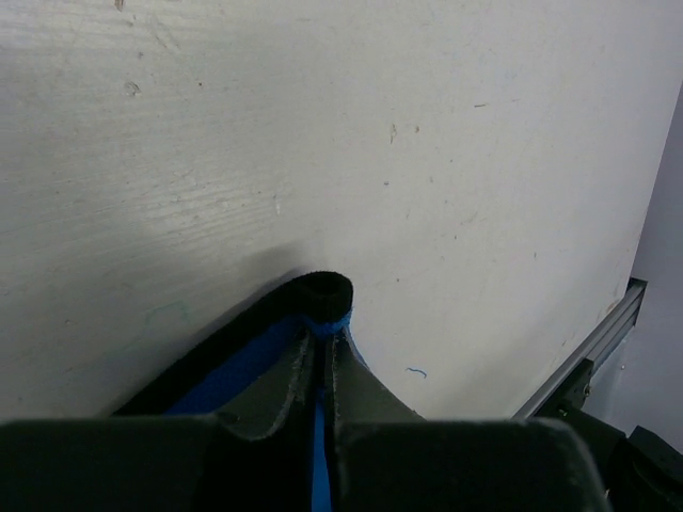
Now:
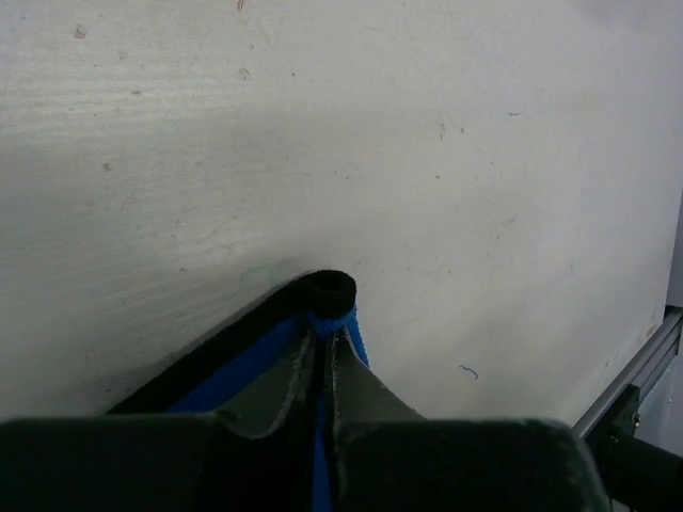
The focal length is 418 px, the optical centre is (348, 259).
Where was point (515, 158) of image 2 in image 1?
[479, 153]
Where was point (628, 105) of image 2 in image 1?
[609, 84]
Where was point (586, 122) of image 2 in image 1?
[562, 107]
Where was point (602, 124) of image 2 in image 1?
[579, 107]
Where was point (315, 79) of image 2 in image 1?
[231, 87]
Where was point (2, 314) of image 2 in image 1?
out of view
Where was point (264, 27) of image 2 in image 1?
[157, 27]
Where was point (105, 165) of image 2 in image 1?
out of view
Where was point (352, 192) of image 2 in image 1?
[282, 211]
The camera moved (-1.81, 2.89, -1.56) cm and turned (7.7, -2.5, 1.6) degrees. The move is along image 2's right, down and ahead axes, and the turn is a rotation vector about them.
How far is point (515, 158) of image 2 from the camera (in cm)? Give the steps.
In image 1: (479, 153)
Lens distortion: small
Without the rotation = (479, 153) rotated by (-7.7, 2.5, -1.6) degrees = (494, 206)
Shift in y = 206 − 158 = 48 px
Pixels from centre = 206 − 259 = -53 px
Depth = (focal length × move down − pixels from centre × move ahead) / shift = (418 × 2.89 − (-53) × (-1.56)) / 48 = (1208.02 − 82.68) / 48 = 1125.34 / 48 = 23.4 cm
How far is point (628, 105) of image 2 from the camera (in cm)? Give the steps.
In image 1: (609, 84)
Lens distortion: small
Without the rotation = (609, 84) rotated by (-7.7, 2.5, -1.6) degrees = (618, 136)
Shift in y = 136 − 105 = 31 px
Pixels from centre = 136 − 259 = -123 px
Depth = (focal length × move down − pixels from centre × move ahead) / shift = (418 × 2.89 − (-123) × (-1.56)) / 31 = (1208.02 − 191.88) / 31 = 1016.14 / 31 = 32.8 cm
